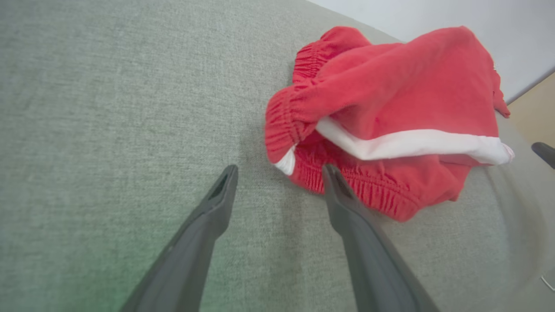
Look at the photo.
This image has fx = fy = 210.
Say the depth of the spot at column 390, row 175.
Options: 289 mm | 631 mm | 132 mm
132 mm

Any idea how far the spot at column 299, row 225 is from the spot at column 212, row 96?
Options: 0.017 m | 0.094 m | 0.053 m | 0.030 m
0.094 m

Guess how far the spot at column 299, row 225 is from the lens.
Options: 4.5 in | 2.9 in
4.5 in

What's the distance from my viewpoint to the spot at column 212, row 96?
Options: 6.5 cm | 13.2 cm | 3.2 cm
13.2 cm

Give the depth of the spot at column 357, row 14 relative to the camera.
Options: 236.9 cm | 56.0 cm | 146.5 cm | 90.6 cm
56.0 cm

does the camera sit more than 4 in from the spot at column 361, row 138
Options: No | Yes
Yes

